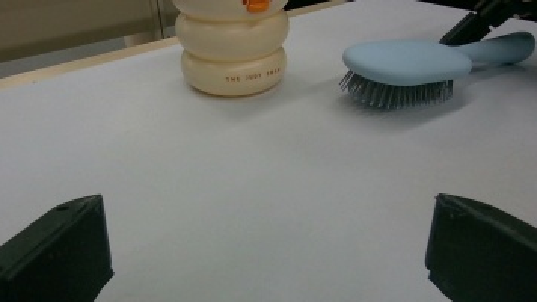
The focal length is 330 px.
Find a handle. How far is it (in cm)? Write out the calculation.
Position in the image: (506, 49)
Edges: (493, 38), (499, 63)
Span in pixels = √((499 − 493)² + (63 − 38)²) = 26 px
Actual span ≈ 2.6 cm
Depth = focal length × actual span ÷ span in pixels = 330 × 2.6 ÷ 26 = 33.0 cm
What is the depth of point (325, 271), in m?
0.16
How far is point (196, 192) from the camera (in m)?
0.21
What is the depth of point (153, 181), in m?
0.21
